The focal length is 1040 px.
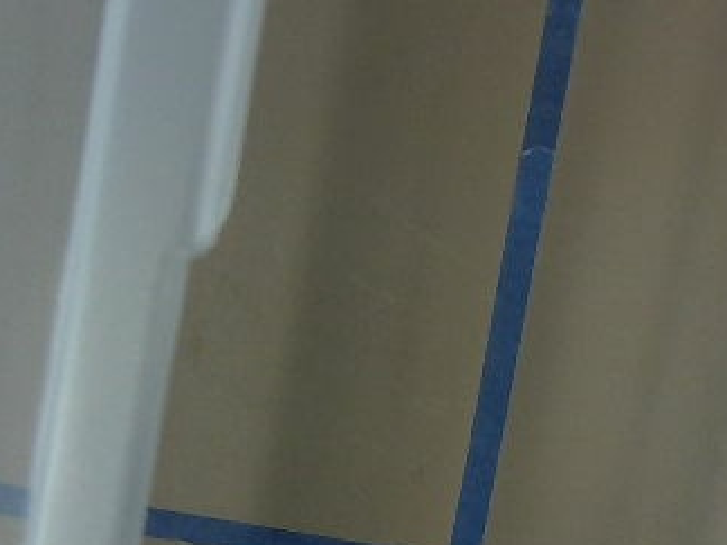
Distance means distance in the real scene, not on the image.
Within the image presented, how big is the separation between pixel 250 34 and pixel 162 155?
0.145 feet

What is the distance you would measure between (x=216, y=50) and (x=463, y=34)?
0.072 m

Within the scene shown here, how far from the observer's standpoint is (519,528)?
12.82 inches

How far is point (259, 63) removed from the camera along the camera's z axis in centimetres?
31.0

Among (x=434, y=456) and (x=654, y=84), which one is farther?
(x=434, y=456)

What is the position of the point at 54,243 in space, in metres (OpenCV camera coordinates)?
(-0.093, -0.009, 0.322)

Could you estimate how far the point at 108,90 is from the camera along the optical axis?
0.314m

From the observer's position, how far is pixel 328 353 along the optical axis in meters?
0.322

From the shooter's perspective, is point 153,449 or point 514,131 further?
point 153,449

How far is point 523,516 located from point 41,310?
0.162 metres

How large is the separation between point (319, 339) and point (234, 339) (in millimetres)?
26

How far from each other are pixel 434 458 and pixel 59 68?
16.2 centimetres

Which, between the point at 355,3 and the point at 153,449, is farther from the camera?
the point at 153,449

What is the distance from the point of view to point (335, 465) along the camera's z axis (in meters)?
0.327

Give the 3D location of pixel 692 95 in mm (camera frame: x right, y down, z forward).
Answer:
(96, -52, 303)

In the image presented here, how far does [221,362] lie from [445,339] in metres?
0.069

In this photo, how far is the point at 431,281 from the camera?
0.316 metres

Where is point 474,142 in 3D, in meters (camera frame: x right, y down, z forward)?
(0.033, -0.039, 0.309)

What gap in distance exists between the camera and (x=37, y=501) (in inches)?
13.17

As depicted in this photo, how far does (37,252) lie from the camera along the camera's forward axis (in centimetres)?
32.2

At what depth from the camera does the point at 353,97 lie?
31.0 cm
